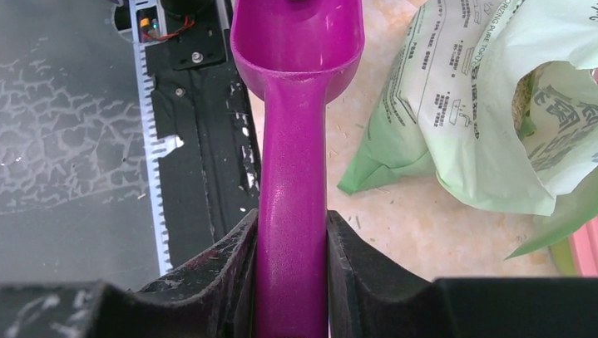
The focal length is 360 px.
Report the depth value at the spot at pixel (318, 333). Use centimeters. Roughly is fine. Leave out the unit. 11
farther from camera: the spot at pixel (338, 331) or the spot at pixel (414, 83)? spot at pixel (414, 83)
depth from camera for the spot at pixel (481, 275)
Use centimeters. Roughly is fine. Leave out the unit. 39
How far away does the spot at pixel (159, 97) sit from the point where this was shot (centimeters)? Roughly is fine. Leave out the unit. 45
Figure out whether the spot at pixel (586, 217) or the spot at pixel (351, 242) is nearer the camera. spot at pixel (351, 242)
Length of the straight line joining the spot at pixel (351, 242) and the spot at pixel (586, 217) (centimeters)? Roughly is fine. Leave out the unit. 20
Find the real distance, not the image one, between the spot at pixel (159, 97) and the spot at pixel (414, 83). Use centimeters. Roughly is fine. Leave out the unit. 31
